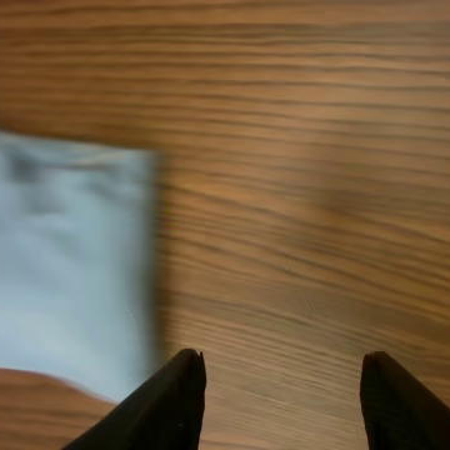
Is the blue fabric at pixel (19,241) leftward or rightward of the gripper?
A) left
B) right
A

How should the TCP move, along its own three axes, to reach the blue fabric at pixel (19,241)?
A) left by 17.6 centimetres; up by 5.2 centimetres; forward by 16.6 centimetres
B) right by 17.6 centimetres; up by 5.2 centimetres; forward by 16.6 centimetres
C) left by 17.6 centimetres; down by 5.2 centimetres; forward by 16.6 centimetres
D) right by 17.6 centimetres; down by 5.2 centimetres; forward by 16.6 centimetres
C

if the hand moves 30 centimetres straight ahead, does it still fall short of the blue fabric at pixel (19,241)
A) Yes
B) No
B

